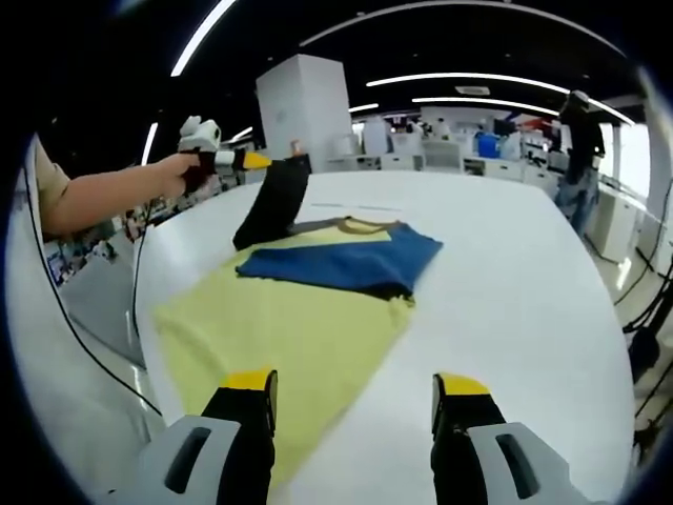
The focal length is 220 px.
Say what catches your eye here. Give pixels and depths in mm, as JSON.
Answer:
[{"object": "white tabletop", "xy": [504, 273], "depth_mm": 248}, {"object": "dark sleeve", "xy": [272, 201], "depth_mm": 358}]

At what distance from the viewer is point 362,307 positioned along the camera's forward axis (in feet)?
0.789

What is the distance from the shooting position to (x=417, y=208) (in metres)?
0.499

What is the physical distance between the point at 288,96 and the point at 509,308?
346.4 cm

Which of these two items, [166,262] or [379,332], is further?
[166,262]

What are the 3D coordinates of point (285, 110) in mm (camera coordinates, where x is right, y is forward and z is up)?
(-902, 2529, 2273)

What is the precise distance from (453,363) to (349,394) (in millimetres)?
90

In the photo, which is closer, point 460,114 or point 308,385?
point 308,385

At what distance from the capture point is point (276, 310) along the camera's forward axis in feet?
0.837

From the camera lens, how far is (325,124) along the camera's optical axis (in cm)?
264.9

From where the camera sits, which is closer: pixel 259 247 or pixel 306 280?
pixel 306 280

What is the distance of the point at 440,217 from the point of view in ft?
1.430

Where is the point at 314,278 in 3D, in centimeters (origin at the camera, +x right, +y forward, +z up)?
(-4.5, 29.9, -1.3)

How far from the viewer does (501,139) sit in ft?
5.296

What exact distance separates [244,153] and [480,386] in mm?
397

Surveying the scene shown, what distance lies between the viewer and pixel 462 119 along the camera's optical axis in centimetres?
463.5

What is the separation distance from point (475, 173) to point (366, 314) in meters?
2.274

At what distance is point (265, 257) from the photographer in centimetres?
37.6
